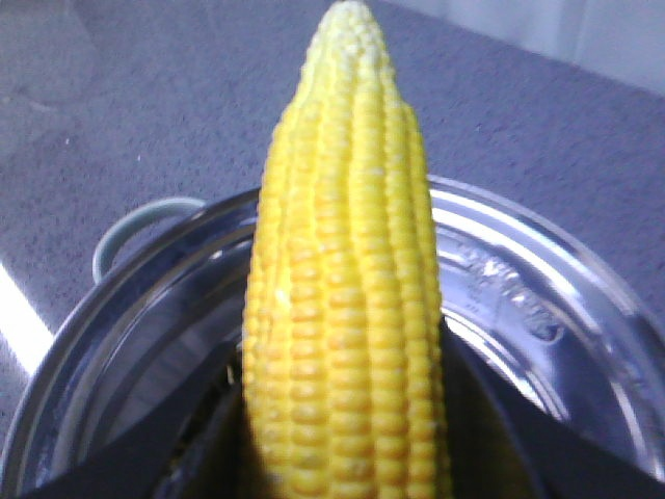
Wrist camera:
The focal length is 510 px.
Compared to the spot at (315, 312), how much farther from the lens is the spot at (482, 44)?
(A) 451 mm (B) 893 mm (C) 1768 mm (D) 228 mm
A
is the spot at (36, 406) further away than 440 mm from cam
(A) No (B) Yes
A
What's the distance between the spot at (617, 347) and the spot at (36, 406)?
(A) 213 mm (B) 121 mm (C) 69 mm (D) 39 mm
A
So how far is the spot at (513, 60) from the spot at (315, 312)?
(A) 503 mm (B) 163 mm (C) 286 mm (D) 93 mm
A
